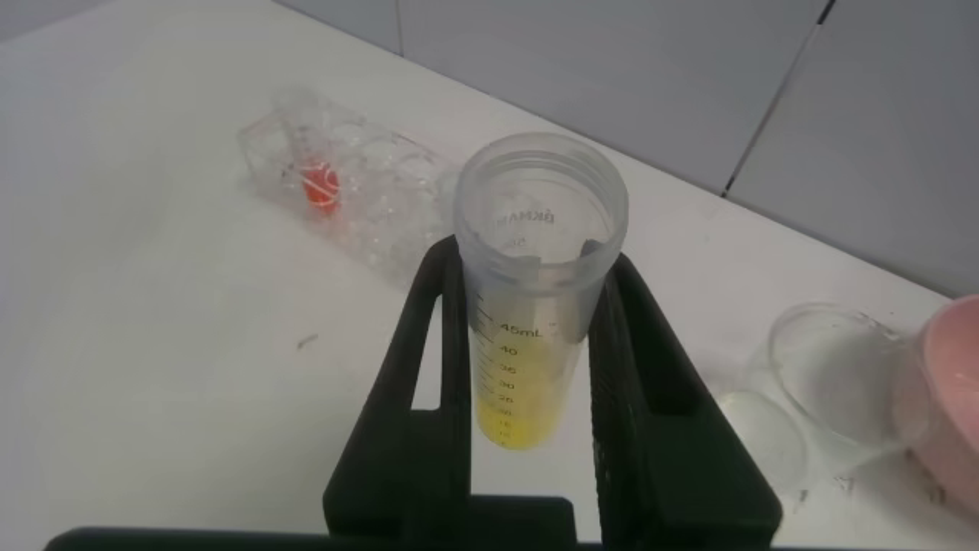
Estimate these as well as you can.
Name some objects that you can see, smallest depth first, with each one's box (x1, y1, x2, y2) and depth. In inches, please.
pink bowl: [913, 295, 979, 514], 13.1 in
clear plastic packaging: [239, 87, 457, 288], 15.9 in

